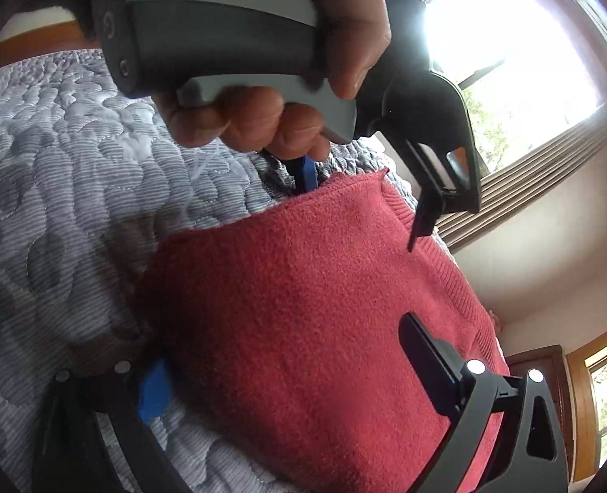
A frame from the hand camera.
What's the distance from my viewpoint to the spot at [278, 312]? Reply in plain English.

It's 4.0 inches away.

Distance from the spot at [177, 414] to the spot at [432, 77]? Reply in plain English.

Looks like 6.5 inches.

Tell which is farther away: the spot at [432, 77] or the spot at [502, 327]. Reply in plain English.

The more distant is the spot at [502, 327].

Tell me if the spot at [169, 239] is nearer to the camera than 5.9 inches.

yes

